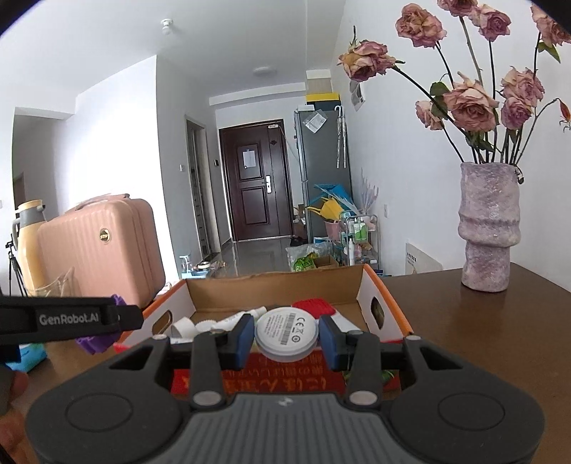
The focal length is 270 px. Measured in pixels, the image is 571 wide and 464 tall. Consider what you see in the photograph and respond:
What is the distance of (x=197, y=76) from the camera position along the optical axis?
2.93 meters

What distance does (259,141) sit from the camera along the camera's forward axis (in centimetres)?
433.8

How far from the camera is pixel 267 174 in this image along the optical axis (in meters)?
4.50

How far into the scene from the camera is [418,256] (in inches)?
47.90

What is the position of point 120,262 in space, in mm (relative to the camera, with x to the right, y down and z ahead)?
(-311, 9, 425)

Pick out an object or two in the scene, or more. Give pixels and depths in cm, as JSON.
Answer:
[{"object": "white round disc", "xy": [286, 336], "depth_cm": 12.8}]

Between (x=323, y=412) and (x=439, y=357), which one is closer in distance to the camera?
(x=323, y=412)

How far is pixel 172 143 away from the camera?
2681mm

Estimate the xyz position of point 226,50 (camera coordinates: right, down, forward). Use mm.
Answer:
(-707, -2436, 2360)

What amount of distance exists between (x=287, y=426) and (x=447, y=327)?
371 millimetres

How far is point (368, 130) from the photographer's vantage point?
1855mm

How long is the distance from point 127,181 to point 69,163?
111.7 cm

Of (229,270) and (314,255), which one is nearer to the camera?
(314,255)

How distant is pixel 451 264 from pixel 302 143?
2.29 meters

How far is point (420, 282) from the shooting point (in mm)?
494

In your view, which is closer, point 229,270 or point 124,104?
point 124,104

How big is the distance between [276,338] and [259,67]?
3.98m

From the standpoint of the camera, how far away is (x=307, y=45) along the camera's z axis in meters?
2.30
